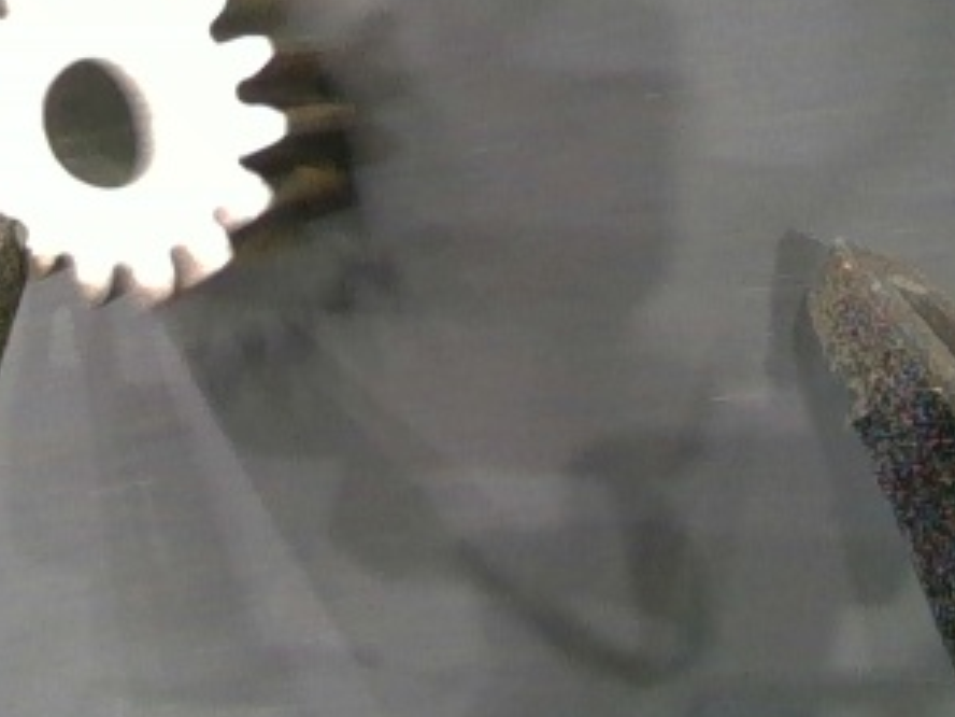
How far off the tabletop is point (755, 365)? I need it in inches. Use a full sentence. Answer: Relative to the tabletop, the height of point (755, 365) is 0.0 inches.
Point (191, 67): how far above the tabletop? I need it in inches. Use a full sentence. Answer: Measured up from the tabletop, point (191, 67) is at 0.9 inches.
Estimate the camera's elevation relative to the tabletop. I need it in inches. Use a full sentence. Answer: The camera is 5.4 inches above the tabletop.
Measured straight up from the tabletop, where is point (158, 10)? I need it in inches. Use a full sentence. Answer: Point (158, 10) is 0.9 inches above the tabletop.
